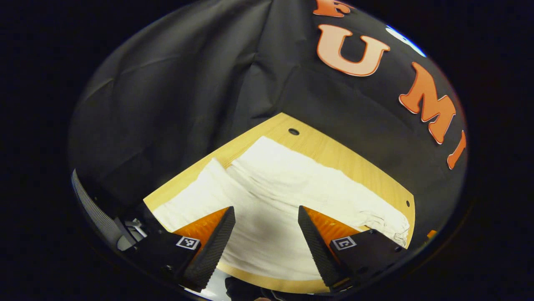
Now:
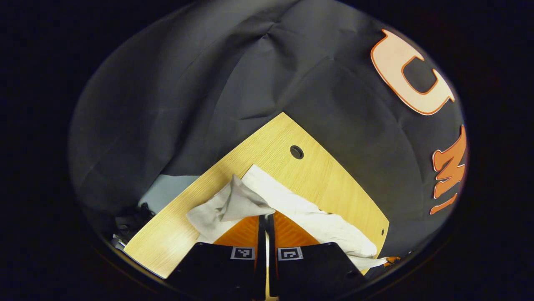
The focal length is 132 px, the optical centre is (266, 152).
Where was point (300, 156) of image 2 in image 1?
[297, 134]
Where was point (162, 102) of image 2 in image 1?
[199, 110]
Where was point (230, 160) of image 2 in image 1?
[247, 134]
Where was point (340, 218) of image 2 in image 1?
[342, 174]
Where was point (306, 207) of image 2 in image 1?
[304, 159]
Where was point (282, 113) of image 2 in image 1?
[281, 112]
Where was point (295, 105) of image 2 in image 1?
[288, 105]
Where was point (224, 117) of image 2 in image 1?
[241, 119]
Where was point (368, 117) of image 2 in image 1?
[335, 95]
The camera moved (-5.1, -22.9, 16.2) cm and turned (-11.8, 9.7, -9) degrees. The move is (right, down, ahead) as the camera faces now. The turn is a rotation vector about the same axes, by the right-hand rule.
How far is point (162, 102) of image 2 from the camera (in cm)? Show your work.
Same point in image 1: (199, 110)
Lens distortion: too large to triangulate
Depth ~ 28.5 cm
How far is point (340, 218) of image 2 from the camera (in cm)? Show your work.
Same point in image 1: (342, 174)
Lens distortion: too large to triangulate
Depth ~ 35.4 cm
